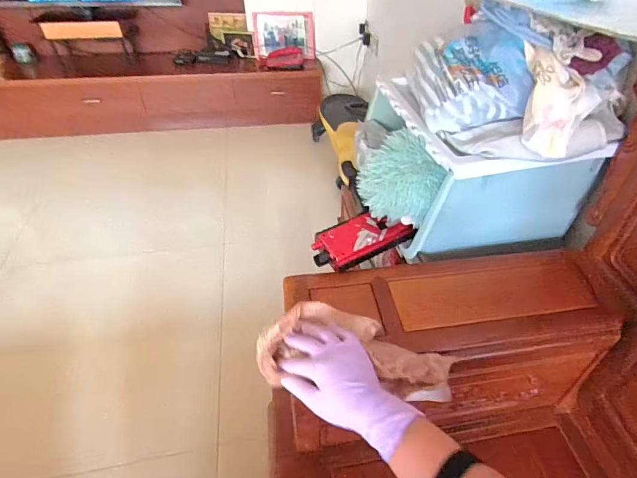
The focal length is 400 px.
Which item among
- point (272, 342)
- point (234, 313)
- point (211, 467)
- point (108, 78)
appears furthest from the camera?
point (108, 78)

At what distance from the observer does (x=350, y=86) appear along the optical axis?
8.722 feet

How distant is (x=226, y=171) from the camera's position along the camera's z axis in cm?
262.7

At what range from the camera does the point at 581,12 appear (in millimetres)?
544

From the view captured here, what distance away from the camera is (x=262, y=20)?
2.418 meters

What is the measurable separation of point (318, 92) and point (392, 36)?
661 mm

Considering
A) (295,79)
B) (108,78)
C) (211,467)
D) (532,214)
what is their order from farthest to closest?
(108,78), (295,79), (211,467), (532,214)

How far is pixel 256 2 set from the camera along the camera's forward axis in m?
2.364

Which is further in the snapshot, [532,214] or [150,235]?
[150,235]

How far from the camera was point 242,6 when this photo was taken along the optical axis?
2.404 meters

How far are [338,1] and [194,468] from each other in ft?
7.731

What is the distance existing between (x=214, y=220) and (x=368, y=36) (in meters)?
1.422

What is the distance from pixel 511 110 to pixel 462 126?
82mm

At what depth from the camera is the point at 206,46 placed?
2.571 m

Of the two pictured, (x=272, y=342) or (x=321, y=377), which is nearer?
(x=321, y=377)

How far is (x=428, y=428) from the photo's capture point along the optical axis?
432 mm

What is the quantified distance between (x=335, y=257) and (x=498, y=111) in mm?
353

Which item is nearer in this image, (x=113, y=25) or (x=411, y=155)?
(x=411, y=155)

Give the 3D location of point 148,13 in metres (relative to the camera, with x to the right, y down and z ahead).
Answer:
(-0.958, -1.285, 2.413)

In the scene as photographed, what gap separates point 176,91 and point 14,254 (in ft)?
3.877

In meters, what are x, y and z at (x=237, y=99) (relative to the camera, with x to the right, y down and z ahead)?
(-0.462, -0.815, 2.423)

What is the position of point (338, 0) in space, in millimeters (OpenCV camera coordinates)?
(123, -1367, 2320)

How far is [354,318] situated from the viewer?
0.558m
